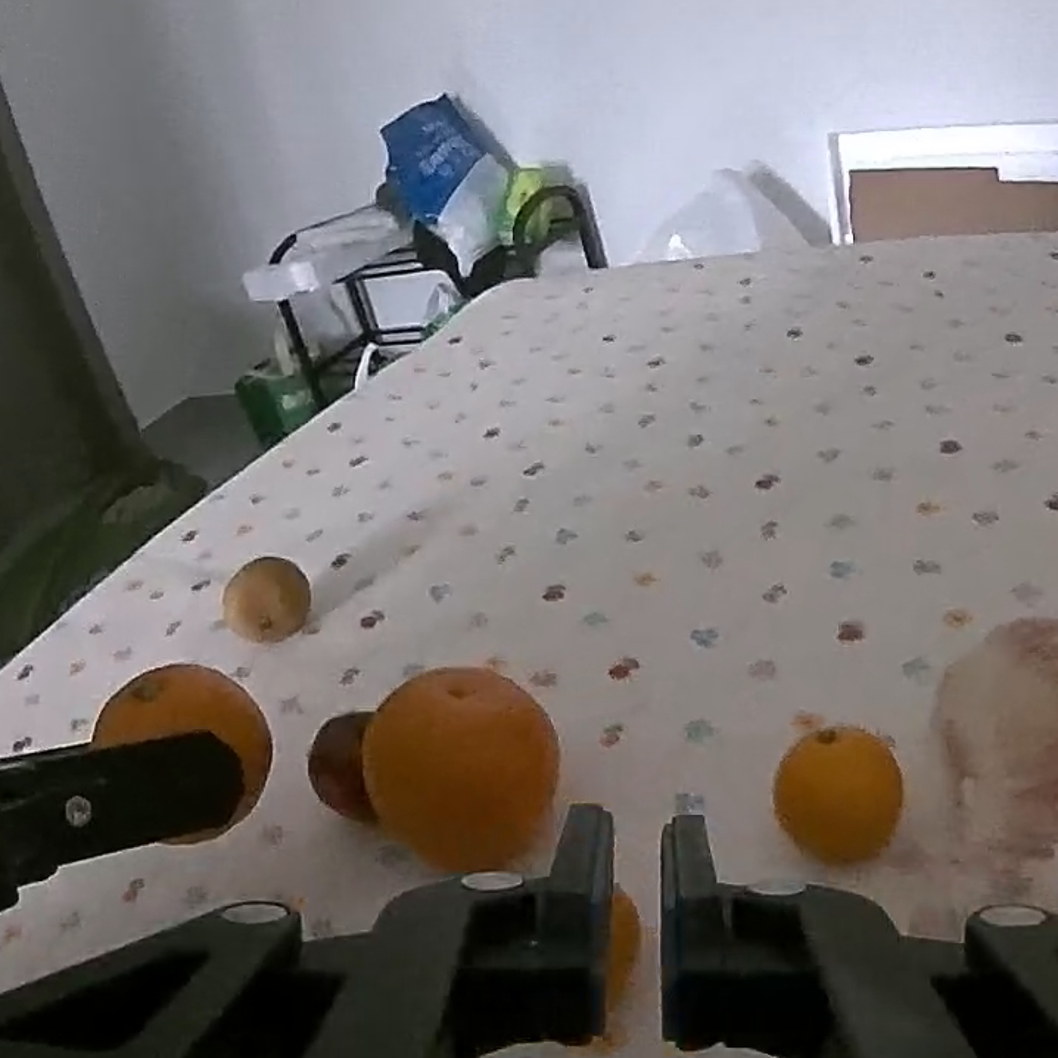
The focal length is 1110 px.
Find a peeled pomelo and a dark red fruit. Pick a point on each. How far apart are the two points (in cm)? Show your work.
Peeled pomelo: pixel (1044, 764), depth ≈ 19.2 cm
Dark red fruit: pixel (344, 764), depth ≈ 24.2 cm
Difference in the image plane ≈ 14.2 cm
Depth difference = 24.2 - 19.2 = 5.0 cm
Straight-line distance = √(difference in the image plane² + depth difference²) = √(14.2² + 5.0²) = 15.1 cm
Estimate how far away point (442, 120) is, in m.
1.83
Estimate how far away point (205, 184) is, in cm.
228.5
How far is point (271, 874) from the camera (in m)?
0.24
